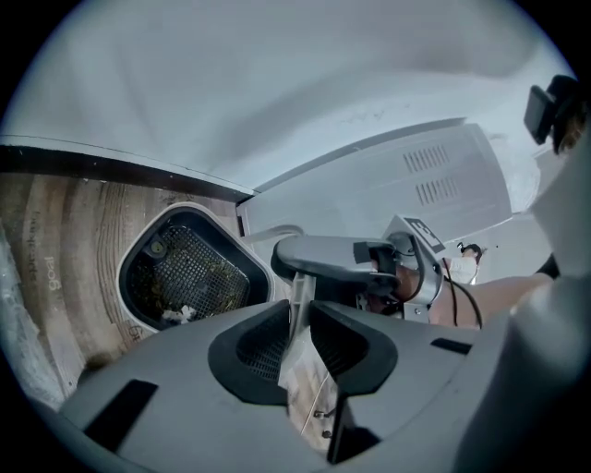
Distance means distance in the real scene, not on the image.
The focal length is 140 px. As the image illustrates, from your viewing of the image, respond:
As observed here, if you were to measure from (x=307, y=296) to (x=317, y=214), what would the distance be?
0.254 m

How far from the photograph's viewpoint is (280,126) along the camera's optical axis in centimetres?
20.4

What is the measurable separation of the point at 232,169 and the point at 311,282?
30.8 centimetres

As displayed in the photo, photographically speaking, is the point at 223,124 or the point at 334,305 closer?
the point at 334,305

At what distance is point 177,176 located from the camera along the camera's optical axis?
22.8 centimetres

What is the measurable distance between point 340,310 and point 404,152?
0.361m

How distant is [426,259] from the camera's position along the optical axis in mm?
93

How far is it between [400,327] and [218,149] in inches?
12.98

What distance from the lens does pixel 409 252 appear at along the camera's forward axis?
4.27 inches

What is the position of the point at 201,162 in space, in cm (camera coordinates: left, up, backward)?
(19.1, 14.9, -23.0)

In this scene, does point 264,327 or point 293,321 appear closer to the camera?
point 264,327

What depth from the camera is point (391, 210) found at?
0.265 meters

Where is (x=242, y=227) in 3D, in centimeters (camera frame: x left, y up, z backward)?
(17.6, 2.7, -43.6)

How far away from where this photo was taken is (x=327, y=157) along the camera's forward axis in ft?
1.040

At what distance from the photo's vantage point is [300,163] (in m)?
0.337

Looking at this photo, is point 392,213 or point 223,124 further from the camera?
point 392,213

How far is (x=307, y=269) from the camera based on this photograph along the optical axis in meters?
0.102
